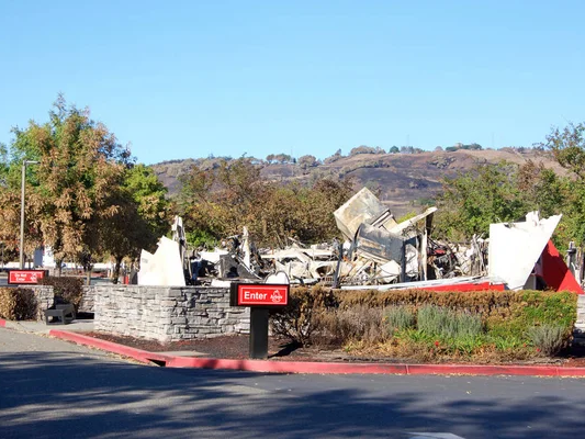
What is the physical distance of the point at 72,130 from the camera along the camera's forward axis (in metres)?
35.8

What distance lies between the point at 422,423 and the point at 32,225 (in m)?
29.4

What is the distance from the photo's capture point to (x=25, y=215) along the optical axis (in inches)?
1380

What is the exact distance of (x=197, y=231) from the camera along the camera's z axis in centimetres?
6379

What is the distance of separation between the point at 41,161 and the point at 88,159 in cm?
194

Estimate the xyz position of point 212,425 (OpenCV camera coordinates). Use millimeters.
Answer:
(-873, 2241, 8982)

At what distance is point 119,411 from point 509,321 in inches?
408

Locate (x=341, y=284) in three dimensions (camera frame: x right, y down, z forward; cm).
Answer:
(153, 202, 2552)

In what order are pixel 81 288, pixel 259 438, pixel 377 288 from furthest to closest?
1. pixel 81 288
2. pixel 377 288
3. pixel 259 438

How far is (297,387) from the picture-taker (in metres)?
12.5

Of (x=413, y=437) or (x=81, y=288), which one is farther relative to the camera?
(x=81, y=288)

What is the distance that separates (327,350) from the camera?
17.0m

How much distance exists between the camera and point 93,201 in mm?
35364

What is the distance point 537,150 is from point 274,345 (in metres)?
30.9

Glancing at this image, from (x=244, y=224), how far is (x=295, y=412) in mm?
37248

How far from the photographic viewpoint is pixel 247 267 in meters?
26.6

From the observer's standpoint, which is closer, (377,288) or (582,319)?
(582,319)

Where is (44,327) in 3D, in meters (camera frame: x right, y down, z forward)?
(-7.29, 3.18, 24.19)

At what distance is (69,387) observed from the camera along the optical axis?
11.4 metres

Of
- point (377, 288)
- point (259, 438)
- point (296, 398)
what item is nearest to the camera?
point (259, 438)

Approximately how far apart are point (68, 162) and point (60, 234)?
3117mm

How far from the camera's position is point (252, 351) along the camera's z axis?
52.6 ft

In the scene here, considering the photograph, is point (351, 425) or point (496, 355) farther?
point (496, 355)
